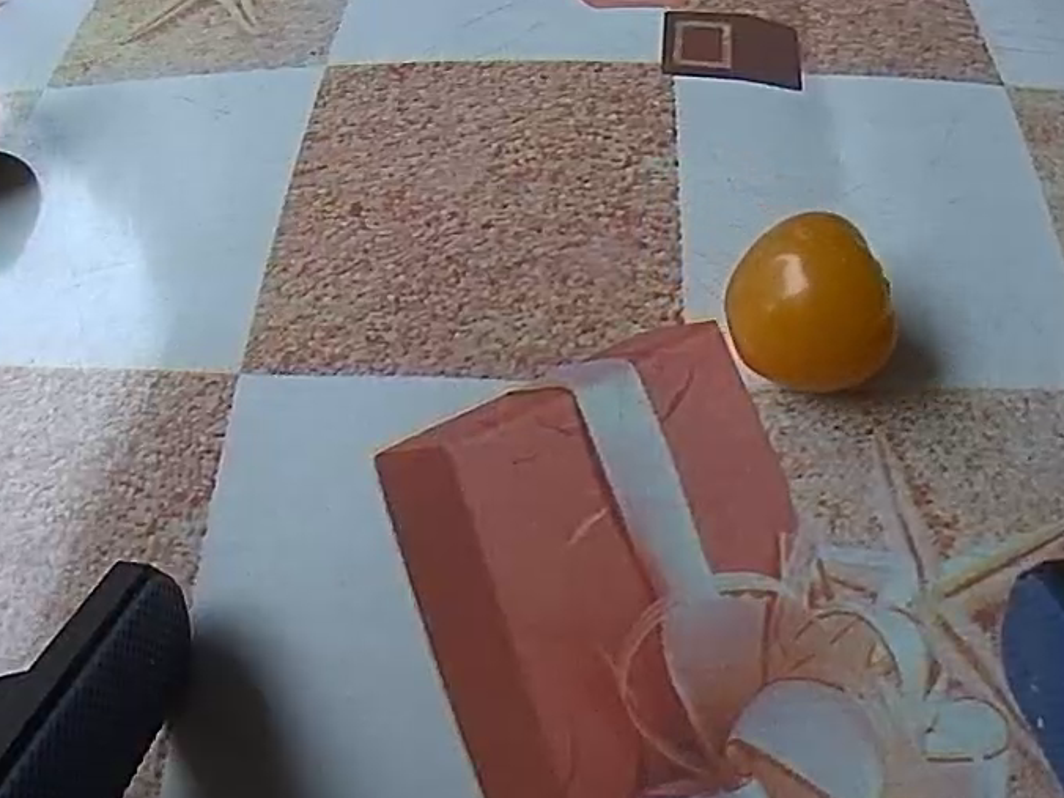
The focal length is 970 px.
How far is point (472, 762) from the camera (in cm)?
10.2
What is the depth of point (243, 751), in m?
0.102
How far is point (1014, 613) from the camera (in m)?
0.105
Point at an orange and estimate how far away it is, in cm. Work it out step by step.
Location: (812, 315)
Opposite edges: (768, 229), (848, 388)
Span in pixels = √((848 − 768)² + (388 − 229)²) = 178 px
True span ≈ 2.3 cm
Distance from the camera = focal length × true span ÷ span in pixels = 970 × 2.3 ÷ 178 = 12.5 cm
